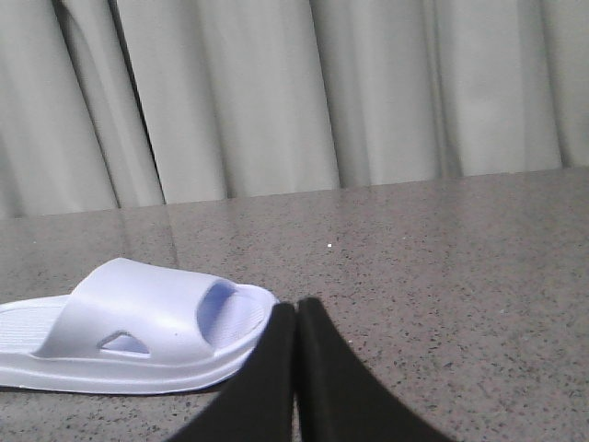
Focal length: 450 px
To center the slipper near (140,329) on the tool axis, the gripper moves 91 mm left and 87 mm down.
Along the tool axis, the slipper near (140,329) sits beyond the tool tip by 127 mm.
